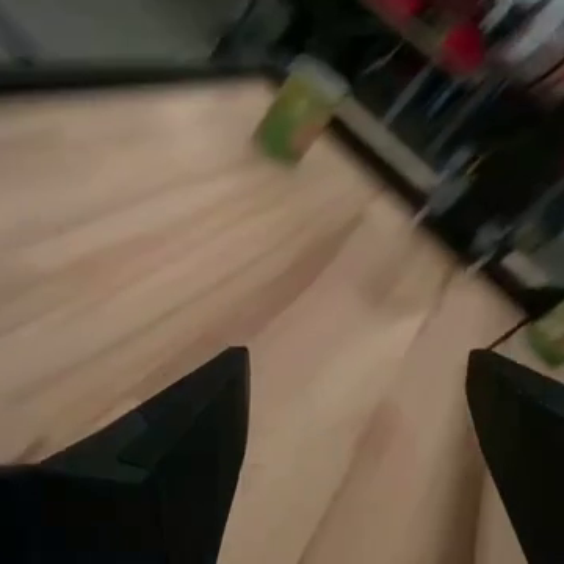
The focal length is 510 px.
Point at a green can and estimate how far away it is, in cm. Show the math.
Position in the image: (314, 88)
Edges: (277, 159), (325, 66)
Size in pixels = sqrt((325 - 277)^2 + (159 - 66)^2) = 105 px
True size ≈ 12.3 cm
Distance = focal length * true size / size in pixels = 510 * 12.3 / 105 = 59.7 cm
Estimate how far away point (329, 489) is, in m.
0.34
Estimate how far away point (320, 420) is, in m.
0.37
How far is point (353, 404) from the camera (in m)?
0.40
